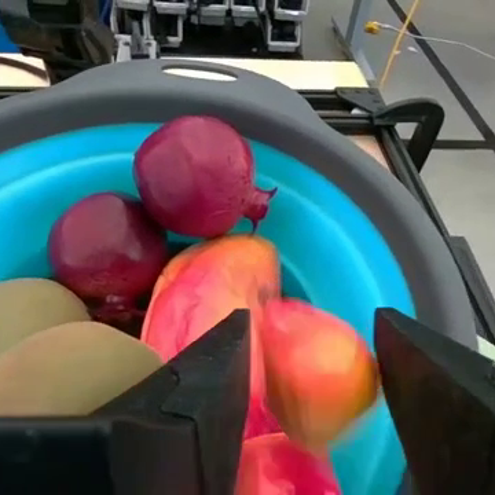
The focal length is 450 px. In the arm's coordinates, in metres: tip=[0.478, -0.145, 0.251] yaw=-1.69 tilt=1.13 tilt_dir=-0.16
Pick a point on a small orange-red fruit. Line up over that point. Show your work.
Small orange-red fruit: pixel (311, 370)
Going straight down, the gripper lands at: (311, 326)
Gap right in the image ≈ -0.002 m
Gap up in the image ≈ -0.016 m
Image right, in the arm's axes = (cos(yaw), sin(yaw)) = (cos(-1.69), sin(-1.69)) = (-0.119, -0.993)
Image up, in the arm's axes = (-sin(yaw), cos(yaw)) = (0.993, -0.119)
Move = gap right × image right + gap up × image up = -0.002 × (-0.119, -0.993) + (-0.016) × (0.993, -0.119) = (-0.016, 0.004) m
Target = tip + move = (0.478, -0.145) + (-0.016, 0.004) = (0.462, -0.141) m
Length of the move = √((-0.016)² + 0.004²) = 0.016 m
Lined up already (within 0.02 m)? 0.016 < 0.02, so yes
